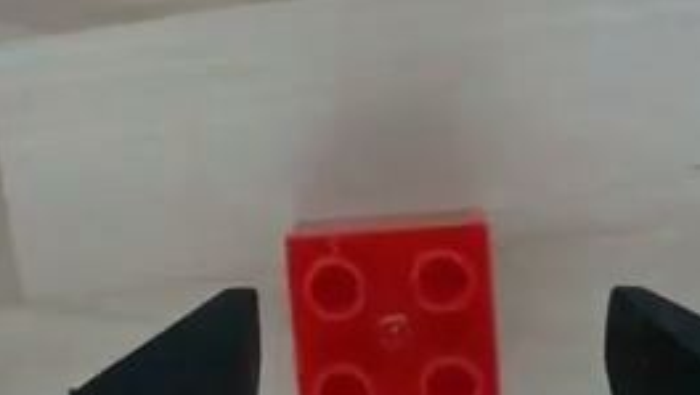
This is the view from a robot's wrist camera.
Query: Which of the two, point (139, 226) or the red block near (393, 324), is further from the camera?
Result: point (139, 226)
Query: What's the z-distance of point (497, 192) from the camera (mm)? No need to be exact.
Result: 150
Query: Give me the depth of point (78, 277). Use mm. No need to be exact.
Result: 156
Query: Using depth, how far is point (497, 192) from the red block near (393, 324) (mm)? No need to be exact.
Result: 32
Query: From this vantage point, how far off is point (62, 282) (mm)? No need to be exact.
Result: 156
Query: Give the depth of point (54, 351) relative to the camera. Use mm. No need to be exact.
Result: 157
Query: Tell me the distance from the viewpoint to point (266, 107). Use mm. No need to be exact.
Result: 150
